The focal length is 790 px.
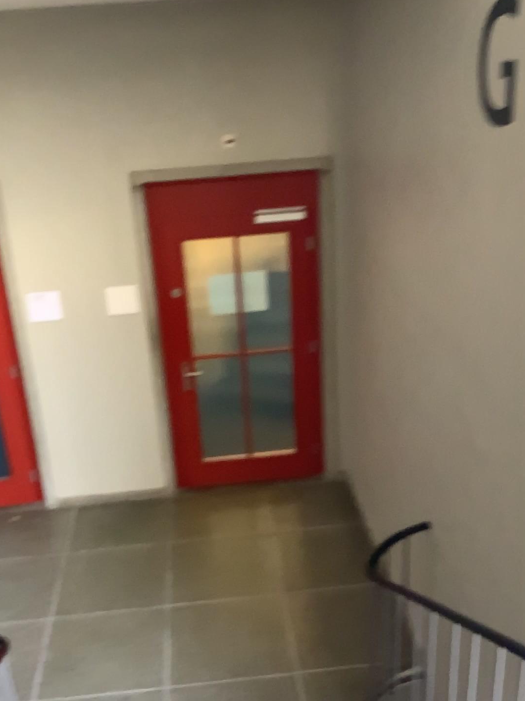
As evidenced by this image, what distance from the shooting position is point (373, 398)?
4969 millimetres

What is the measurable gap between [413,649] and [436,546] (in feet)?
1.87

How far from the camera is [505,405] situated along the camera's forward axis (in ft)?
9.58

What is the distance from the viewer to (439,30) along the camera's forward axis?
10.7ft

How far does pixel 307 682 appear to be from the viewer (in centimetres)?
423

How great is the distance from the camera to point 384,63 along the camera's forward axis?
4092 millimetres

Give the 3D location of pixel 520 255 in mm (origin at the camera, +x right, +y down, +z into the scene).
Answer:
(857, -316, 2672)

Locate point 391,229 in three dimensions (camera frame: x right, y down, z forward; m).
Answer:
(0.69, -0.64, 4.27)

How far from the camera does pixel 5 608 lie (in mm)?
4854

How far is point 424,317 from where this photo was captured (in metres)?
3.81

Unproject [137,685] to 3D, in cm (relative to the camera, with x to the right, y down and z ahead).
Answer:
(-68, 183, 427)

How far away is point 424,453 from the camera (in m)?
3.99

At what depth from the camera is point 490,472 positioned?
310 cm

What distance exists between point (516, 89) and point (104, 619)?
375cm
